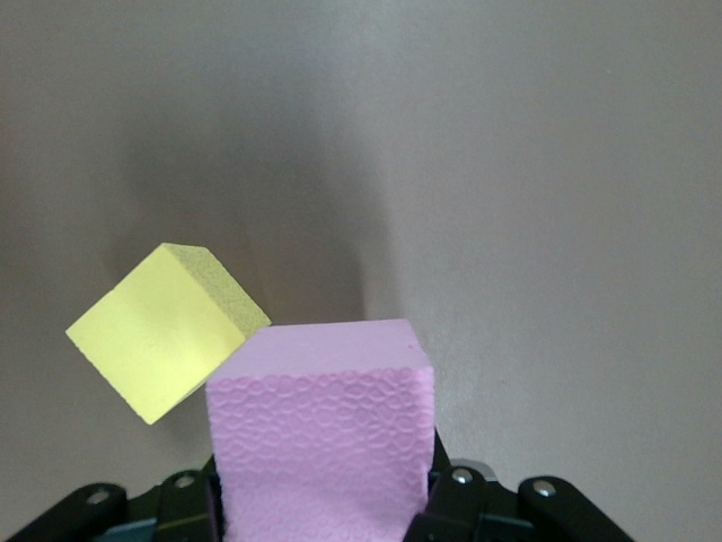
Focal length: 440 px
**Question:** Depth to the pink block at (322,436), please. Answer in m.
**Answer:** Roughly 0.119 meters

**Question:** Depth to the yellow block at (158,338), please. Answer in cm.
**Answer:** Roughly 19.6 centimeters

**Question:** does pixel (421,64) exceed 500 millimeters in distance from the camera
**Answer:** No

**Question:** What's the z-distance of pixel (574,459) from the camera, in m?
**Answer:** Roughly 0.259 meters

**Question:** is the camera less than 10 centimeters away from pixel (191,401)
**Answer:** No

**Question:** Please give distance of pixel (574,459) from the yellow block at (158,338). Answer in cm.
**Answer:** Roughly 24.2 centimeters

